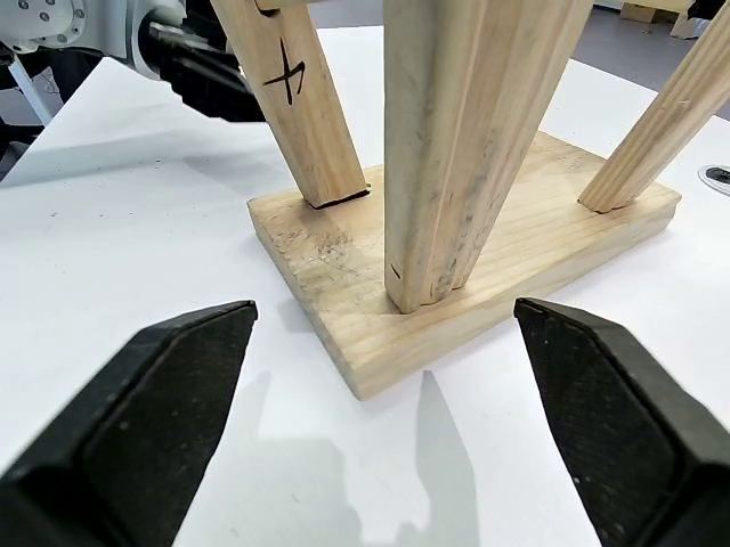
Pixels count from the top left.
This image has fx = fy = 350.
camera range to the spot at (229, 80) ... 0.243 metres
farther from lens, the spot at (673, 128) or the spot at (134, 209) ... the spot at (134, 209)
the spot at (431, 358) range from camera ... 0.159 metres
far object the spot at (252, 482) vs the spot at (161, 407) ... the spot at (252, 482)
